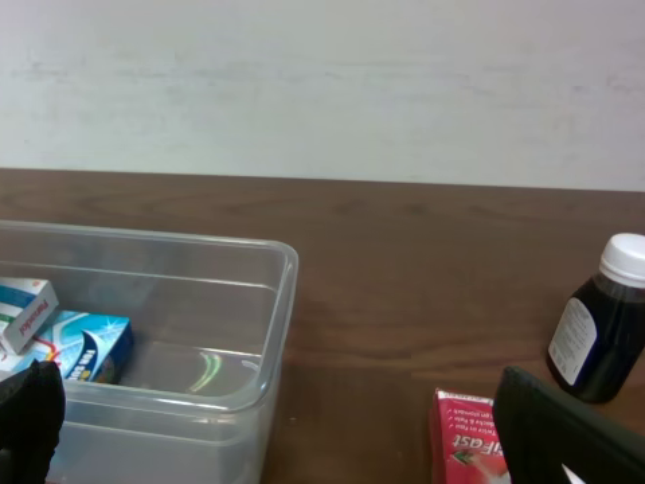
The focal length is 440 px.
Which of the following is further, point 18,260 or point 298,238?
point 298,238

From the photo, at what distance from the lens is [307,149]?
0.58 meters

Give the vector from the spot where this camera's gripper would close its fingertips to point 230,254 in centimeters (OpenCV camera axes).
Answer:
(-5.0, -2.6, 18.3)

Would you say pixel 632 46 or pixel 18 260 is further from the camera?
pixel 632 46

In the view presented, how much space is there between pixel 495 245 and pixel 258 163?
1.019ft

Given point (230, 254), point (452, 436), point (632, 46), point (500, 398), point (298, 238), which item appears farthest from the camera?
point (632, 46)

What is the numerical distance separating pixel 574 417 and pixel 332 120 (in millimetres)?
516

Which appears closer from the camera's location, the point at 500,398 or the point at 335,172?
the point at 500,398

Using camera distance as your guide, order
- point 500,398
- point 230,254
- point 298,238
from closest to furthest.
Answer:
1. point 500,398
2. point 230,254
3. point 298,238

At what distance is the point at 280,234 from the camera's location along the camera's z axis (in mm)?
479

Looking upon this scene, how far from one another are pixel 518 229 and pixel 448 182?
0.12 m

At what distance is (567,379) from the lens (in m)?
0.31

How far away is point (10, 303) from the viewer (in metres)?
0.27

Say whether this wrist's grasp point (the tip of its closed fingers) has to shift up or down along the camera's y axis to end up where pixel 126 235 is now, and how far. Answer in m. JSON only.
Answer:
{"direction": "up", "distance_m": 0.039}

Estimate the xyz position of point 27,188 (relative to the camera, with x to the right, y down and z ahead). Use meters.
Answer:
(-0.402, -0.072, 0.553)

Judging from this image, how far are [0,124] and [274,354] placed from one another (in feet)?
2.00

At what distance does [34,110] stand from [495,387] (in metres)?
0.64

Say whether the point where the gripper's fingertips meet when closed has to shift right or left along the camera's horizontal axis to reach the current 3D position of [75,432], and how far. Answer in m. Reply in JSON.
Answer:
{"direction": "left", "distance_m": 0.106}

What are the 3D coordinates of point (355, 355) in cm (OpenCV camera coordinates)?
(2.4, 8.6, 33.6)

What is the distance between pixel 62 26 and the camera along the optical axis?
1.653 ft

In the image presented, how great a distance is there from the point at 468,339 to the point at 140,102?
48.0 cm

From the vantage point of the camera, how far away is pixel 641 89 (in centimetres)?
53.8

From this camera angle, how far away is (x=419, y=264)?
0.44 meters

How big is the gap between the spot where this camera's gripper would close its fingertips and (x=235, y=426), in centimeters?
10.4

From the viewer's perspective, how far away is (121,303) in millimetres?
312

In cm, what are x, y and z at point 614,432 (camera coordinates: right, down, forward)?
(4.4, 2.9, 7.1)

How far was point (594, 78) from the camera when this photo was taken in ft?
1.75
